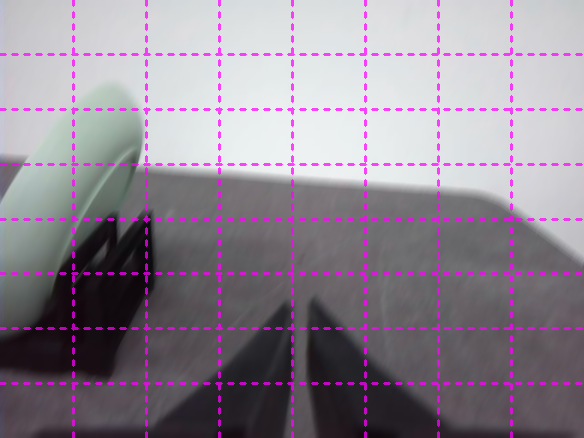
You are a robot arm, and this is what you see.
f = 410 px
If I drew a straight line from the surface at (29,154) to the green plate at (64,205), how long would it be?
588 mm

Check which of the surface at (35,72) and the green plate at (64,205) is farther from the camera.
The surface at (35,72)

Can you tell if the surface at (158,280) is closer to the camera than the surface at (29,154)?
Yes

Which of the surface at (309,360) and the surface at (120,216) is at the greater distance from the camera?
The surface at (120,216)

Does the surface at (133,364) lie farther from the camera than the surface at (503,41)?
No

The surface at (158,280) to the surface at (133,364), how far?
115 mm

